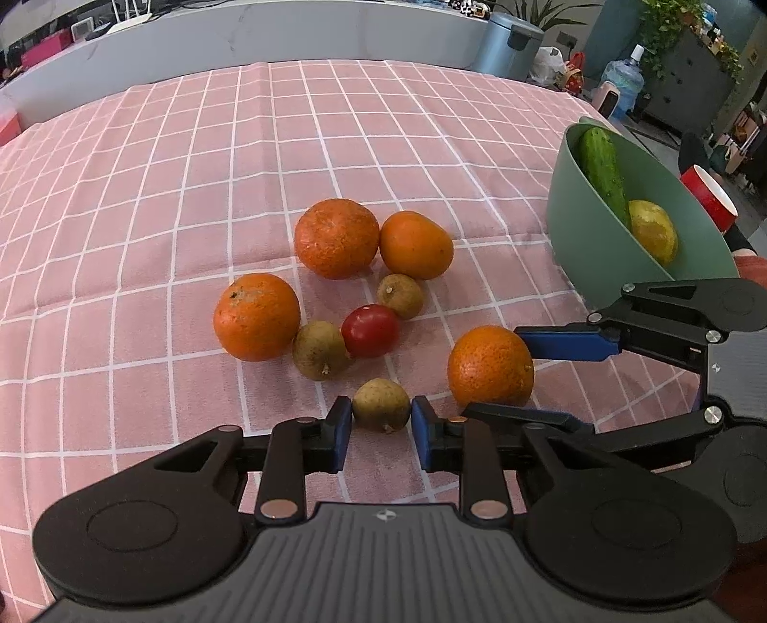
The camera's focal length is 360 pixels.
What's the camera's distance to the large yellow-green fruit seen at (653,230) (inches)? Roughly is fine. around 9 in
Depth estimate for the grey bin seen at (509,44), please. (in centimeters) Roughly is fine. around 108 cm
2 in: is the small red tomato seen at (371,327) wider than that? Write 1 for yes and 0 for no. 0
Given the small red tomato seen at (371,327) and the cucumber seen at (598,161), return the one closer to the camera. the small red tomato
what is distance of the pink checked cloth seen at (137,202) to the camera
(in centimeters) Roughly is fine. around 22 cm
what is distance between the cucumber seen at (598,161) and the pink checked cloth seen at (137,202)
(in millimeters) around 357 mm
